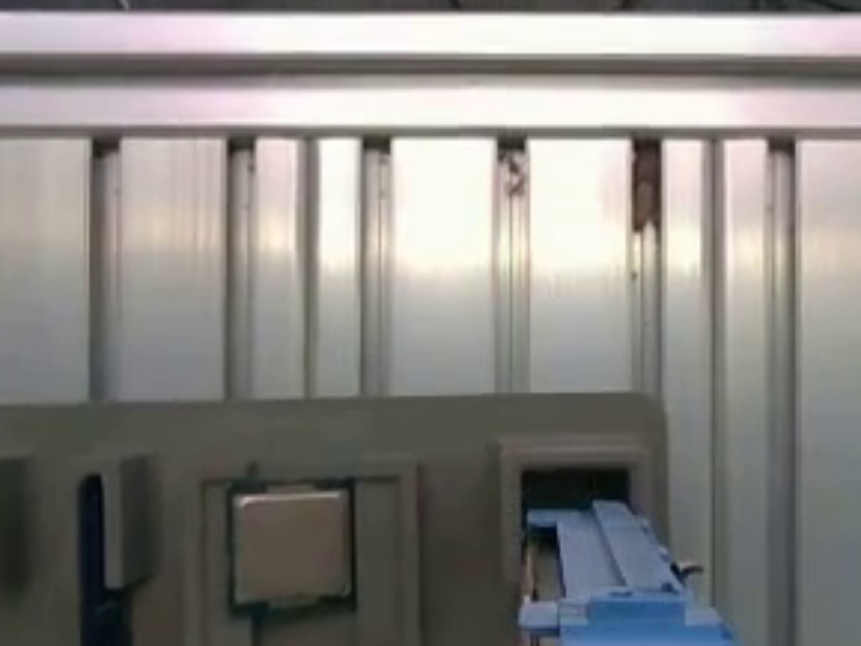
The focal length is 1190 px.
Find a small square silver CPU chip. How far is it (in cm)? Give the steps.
Pixel: (290, 540)
Edge pixels: (293, 486), (293, 605)
Size in pixels = 605 − 486 = 119 px
Real size ≈ 3.3 cm
Distance = focal length × real size ÷ size in pixels = 1190 × 3.3 ÷ 119 = 33.0 cm
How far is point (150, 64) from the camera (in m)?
0.35
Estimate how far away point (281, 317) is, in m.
0.35
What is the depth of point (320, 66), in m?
0.35
